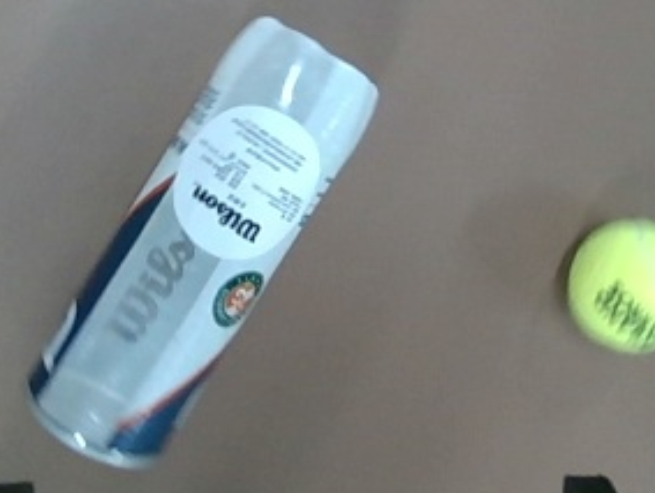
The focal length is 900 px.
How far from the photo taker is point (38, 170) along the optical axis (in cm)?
44.6

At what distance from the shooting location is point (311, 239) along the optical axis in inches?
19.03

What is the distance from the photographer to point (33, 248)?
1.497ft

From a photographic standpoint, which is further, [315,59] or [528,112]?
[528,112]

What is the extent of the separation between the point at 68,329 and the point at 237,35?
6.46 inches

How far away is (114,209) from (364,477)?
21.0 centimetres

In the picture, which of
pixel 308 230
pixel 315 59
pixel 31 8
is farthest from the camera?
pixel 308 230

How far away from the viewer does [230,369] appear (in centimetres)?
49.4

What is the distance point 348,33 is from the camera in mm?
458

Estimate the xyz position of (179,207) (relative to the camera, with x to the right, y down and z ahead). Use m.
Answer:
(-0.066, -0.018, 0.402)

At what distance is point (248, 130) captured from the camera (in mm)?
395

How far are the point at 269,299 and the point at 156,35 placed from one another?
0.495ft

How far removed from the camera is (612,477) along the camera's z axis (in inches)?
22.08

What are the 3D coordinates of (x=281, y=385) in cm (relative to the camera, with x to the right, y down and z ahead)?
(-2.5, 7.5, 50.2)

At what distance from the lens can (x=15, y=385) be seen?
0.473m

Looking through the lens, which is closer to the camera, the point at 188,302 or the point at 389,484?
the point at 188,302

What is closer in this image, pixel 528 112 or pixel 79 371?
pixel 79 371

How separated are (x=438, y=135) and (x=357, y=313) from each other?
108 millimetres

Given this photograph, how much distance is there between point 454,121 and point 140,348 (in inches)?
7.99

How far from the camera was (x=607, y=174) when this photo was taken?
0.507 m

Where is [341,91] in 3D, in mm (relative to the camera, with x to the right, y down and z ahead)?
(6, -70, 401)

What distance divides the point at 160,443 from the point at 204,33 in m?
0.200

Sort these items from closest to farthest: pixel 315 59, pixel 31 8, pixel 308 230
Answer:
pixel 315 59 → pixel 31 8 → pixel 308 230
